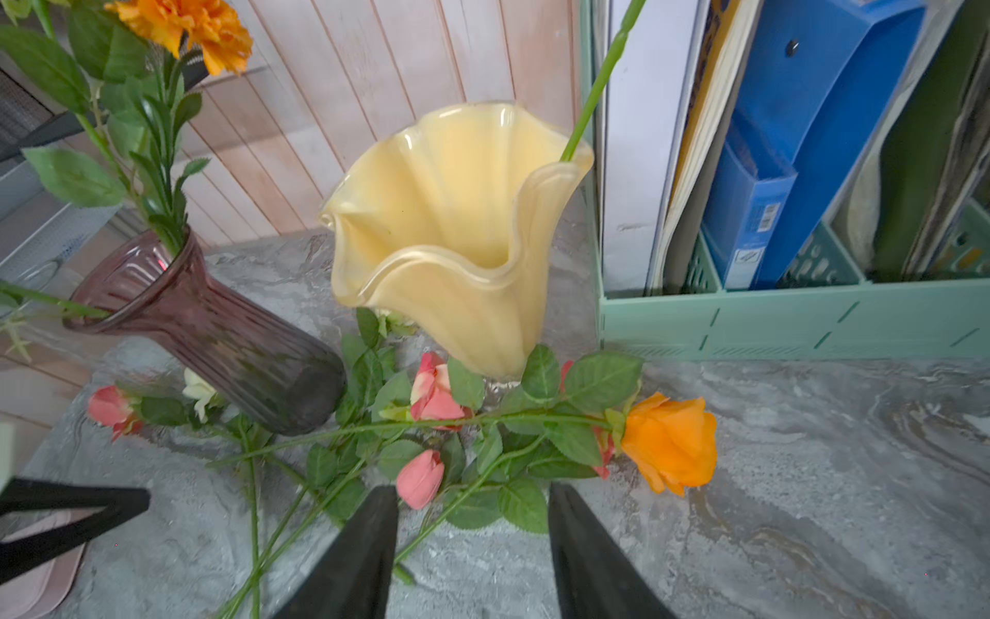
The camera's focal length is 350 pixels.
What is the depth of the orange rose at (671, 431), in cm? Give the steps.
Actual size ≈ 6.0 cm
Edge pixels: (664, 488), (675, 401)
Size in the image = √((675 − 664)² + (488 − 401)²) = 88 px
Distance = focal length × actual size ÷ size in the image = 350 × 6.0 ÷ 88 = 23.9 cm
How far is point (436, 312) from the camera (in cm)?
18.7
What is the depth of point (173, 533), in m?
0.375
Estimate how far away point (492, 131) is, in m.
0.221
